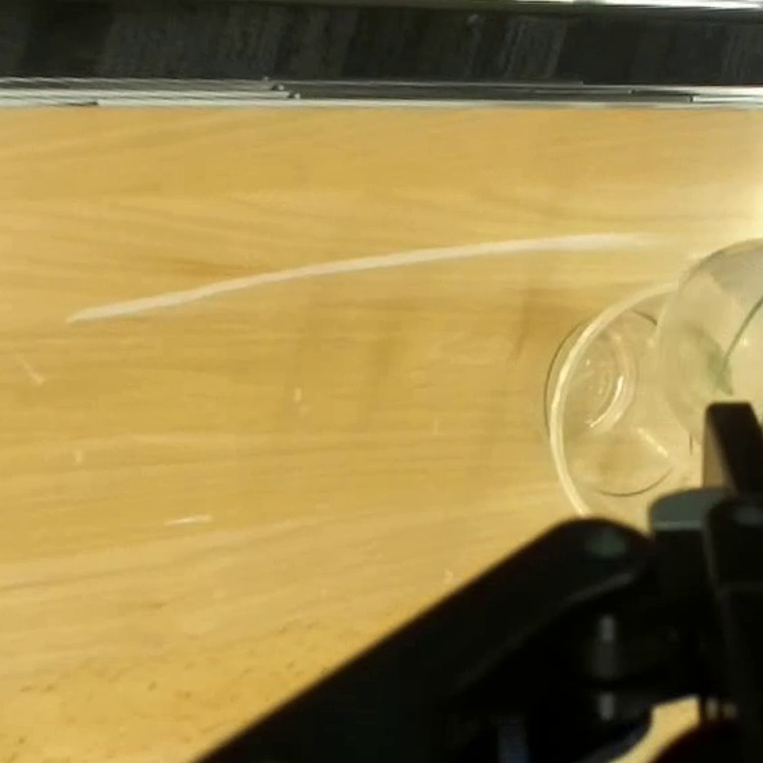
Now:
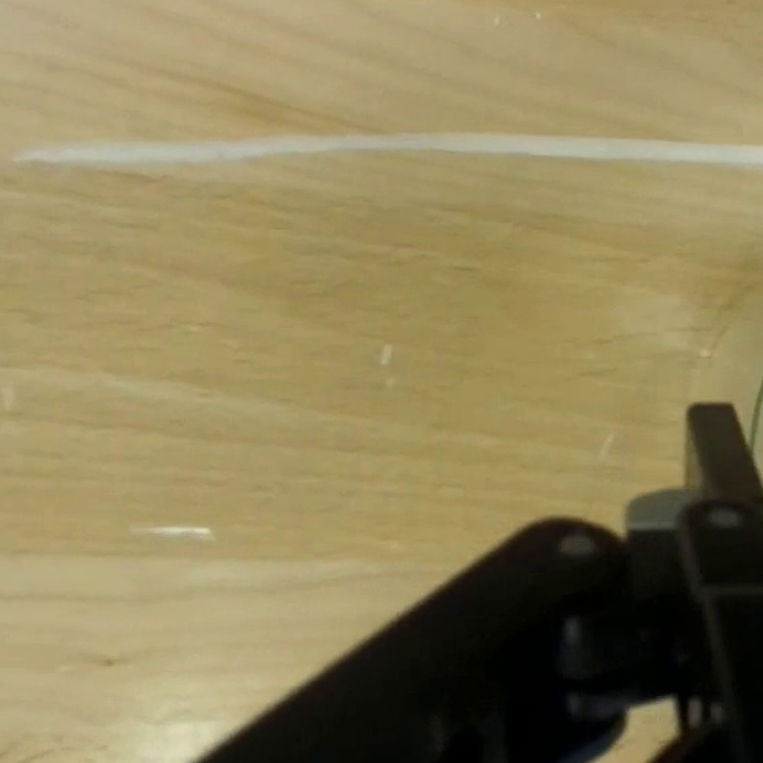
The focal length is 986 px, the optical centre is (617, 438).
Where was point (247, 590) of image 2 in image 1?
[237, 548]
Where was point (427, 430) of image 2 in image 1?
[329, 435]
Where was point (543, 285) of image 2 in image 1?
[383, 341]
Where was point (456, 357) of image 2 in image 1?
[339, 391]
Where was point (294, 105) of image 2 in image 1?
[223, 263]
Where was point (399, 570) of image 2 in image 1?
[326, 521]
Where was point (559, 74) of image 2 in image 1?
[372, 222]
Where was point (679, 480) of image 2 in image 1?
[482, 440]
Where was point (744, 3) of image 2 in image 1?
[470, 167]
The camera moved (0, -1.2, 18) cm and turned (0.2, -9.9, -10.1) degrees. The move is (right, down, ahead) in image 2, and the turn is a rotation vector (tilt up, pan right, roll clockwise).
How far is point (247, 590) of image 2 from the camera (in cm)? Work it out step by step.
Match in image 1: (237, 548)
Lens distortion: small
Without the rotation = (237, 548) rotated by (-0.2, 9.9, 10.1) degrees = (409, 495)
Parallax in x = 409 - 247 = 162 px
Pixels from centre = 409 - 617 = -208 px
Depth = (focal length * move right - pixels from centre * move ahead) / parallax = (986 * 0 - (-208) * 18) / 162 = (0 - (-3744)) / 162 = 3744 / 162 = 23.1 cm
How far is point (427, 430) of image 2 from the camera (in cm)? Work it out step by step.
Match in image 1: (329, 435)
Lens distortion: small
Without the rotation = (329, 435) rotated by (-0.2, 9.9, 10.1) degrees = (510, 404)
Parallax in x = 510 - 427 = 83 px
Pixels from centre = 510 - 617 = -107 px
Depth = (focal length * move right - pixels from centre * move ahead) / parallax = (986 * 0 - (-107) * 18) / 83 = (0 - (-1926)) / 83 = 1926 / 83 = 23.2 cm
